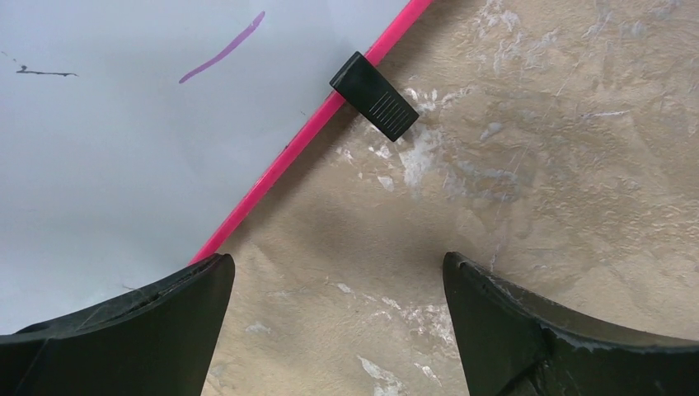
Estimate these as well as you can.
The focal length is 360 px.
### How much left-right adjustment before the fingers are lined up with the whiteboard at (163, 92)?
Left by 8 cm.

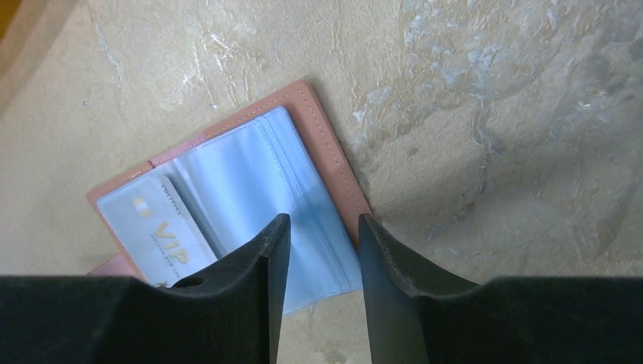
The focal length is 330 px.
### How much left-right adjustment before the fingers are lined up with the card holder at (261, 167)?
Left by 3 cm.

